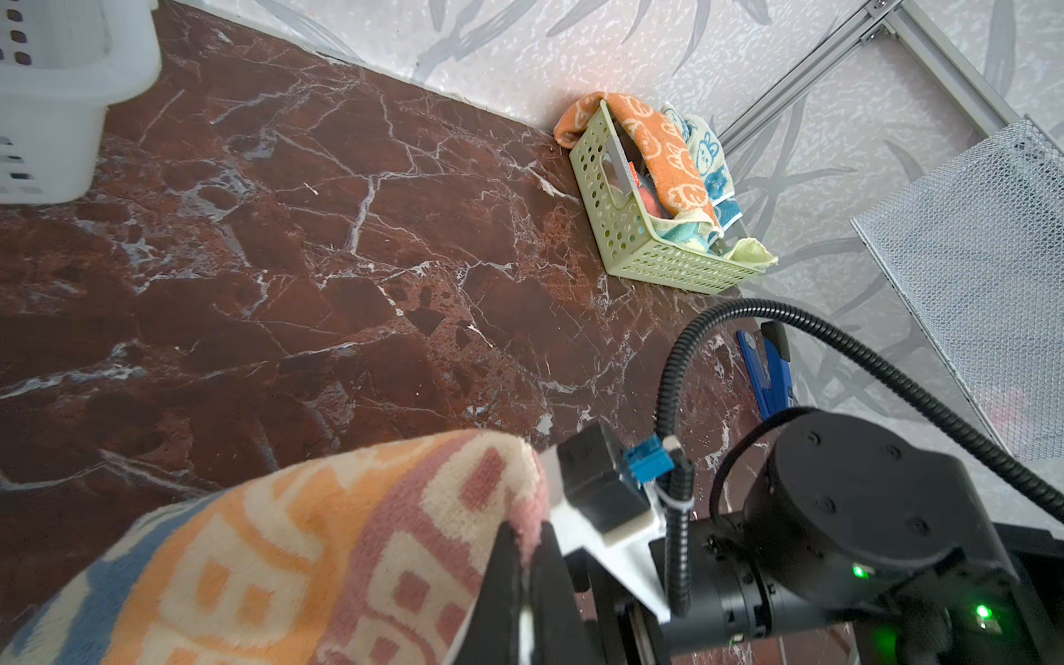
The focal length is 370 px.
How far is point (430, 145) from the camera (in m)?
0.387
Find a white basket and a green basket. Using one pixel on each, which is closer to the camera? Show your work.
White basket: at (94, 72), depth ≈ 14.1 cm
Green basket: at (640, 257), depth ≈ 44.6 cm
Depths: 14.1 < 44.6
Closer: white basket
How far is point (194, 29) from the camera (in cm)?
28.9
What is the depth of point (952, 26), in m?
0.529
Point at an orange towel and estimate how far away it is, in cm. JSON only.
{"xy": [651, 130], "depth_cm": 49.3}
